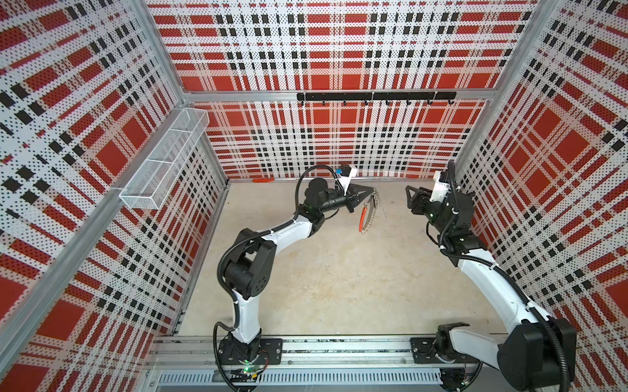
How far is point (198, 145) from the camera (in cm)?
106.5
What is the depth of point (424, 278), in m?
0.903
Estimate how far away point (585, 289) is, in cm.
62.3
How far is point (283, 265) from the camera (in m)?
0.944
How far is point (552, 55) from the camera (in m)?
0.717
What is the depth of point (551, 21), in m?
0.719
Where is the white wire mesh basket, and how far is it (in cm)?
(150, 186), 70.3 cm
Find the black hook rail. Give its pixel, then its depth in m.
(387, 96), 0.904 m
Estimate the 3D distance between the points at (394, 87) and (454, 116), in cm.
30.6
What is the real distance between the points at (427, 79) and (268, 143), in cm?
71.8
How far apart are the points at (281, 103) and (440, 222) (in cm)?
74.8
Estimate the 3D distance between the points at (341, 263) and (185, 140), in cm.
70.1
